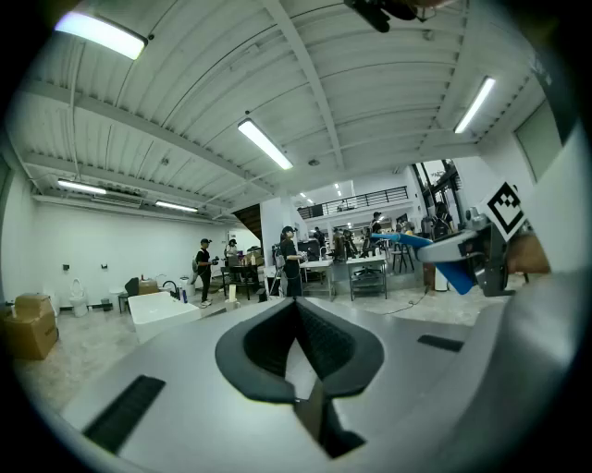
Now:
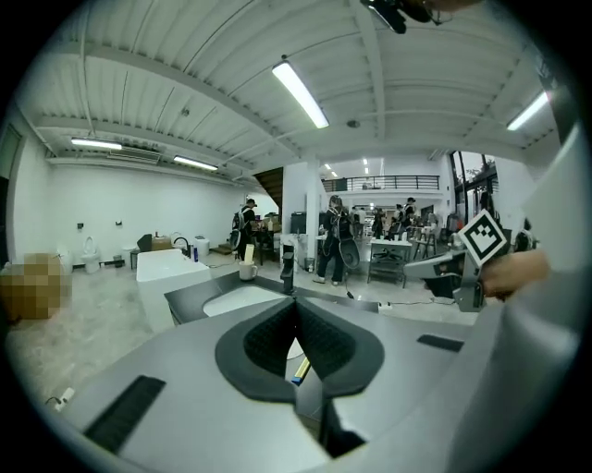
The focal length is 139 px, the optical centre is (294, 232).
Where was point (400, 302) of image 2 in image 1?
[383, 313]
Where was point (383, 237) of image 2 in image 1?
[358, 256]
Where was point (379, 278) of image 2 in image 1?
[362, 294]
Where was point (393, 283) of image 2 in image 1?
[376, 296]
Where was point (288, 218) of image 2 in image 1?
[269, 251]
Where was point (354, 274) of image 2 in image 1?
[339, 295]
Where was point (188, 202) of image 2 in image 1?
[171, 244]
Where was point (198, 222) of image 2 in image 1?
[182, 263]
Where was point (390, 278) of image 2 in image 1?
[373, 292]
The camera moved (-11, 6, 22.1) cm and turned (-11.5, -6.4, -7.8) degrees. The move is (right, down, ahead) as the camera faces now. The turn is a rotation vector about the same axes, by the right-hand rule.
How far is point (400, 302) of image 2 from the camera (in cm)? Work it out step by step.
Same point in image 1: (383, 313)
Lens distortion: too large to triangulate
Depth ≈ 158.7 cm
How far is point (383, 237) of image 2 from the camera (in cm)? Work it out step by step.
Same point in image 1: (358, 256)
Lens distortion: too large to triangulate
Depth ≈ 244.4 cm
